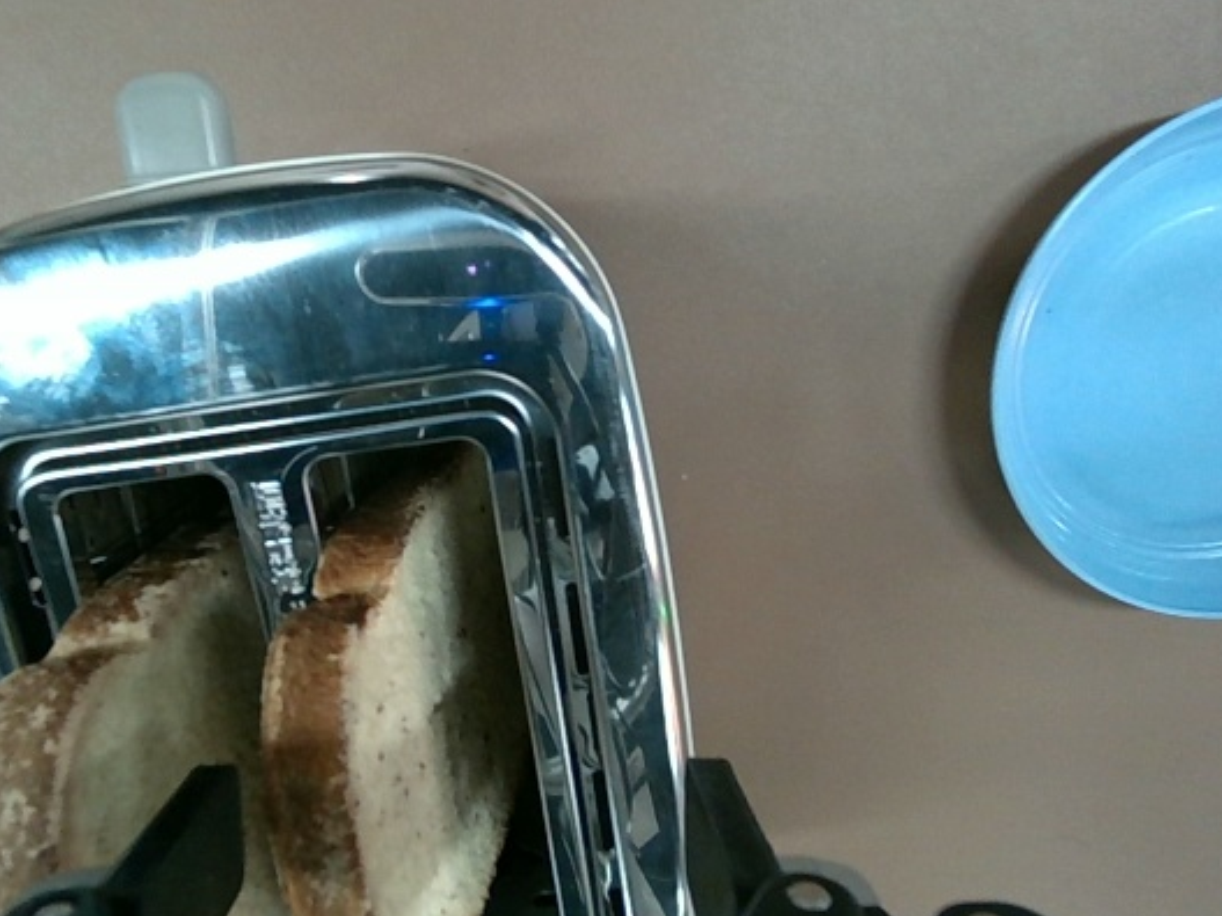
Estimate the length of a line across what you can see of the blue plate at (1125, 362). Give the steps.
Physical span: about 17.1 cm
Opposite edges: (1124, 154), (1124, 599)
Apparent span = 599 - 154 = 445 px
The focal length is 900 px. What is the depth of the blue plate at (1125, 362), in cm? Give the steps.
Depth = focal length * physical span / apparent span = 900 * 17.1 / 445 = 34.6 cm
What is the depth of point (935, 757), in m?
0.393
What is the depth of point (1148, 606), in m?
0.353
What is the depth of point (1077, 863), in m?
0.406
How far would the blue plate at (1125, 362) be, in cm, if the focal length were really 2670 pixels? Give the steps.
Depth = focal length * physical span / apparent span = 2670 * 17.1 / 445 = 102.6 cm
